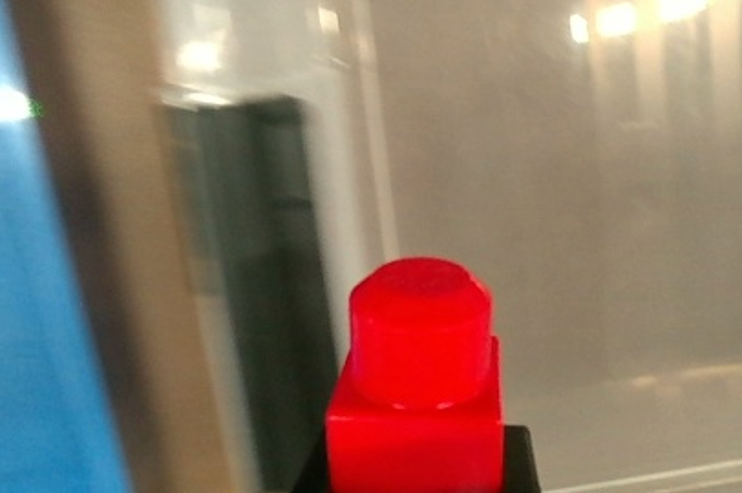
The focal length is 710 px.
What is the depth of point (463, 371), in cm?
12.4
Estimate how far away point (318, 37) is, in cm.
33.7
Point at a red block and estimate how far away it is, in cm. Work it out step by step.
Location: (413, 448)
Opposite edges: (326, 420), (501, 420)
Size in the image = 501 − 326 = 175 px
True size ≈ 3.1 cm
Depth = focal length × true size / size in the image = 710 × 3.1 / 175 = 12.6 cm
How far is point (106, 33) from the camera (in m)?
0.331
